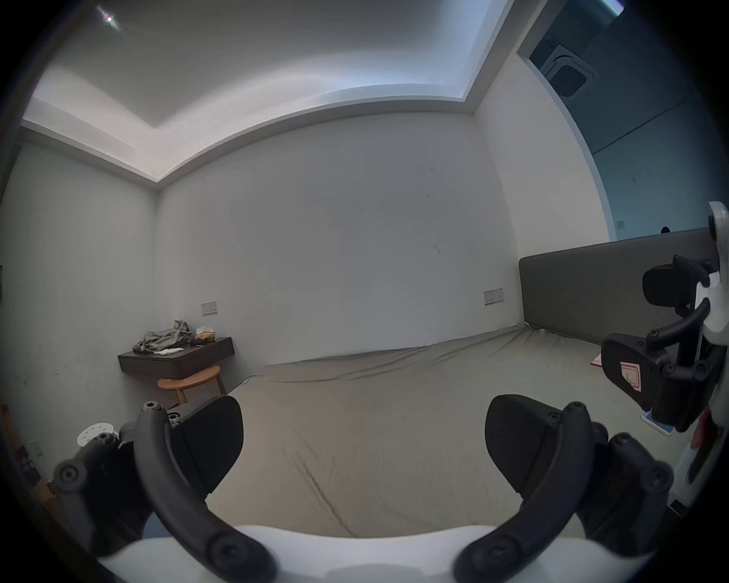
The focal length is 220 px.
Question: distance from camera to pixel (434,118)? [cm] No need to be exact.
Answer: 137 cm

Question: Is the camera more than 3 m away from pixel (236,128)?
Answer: no

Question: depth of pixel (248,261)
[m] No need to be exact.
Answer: 1.45 m

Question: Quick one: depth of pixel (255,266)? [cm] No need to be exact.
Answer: 145 cm

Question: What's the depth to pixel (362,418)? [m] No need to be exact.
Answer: 0.71 m

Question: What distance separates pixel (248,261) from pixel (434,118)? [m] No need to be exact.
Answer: 1.91 m

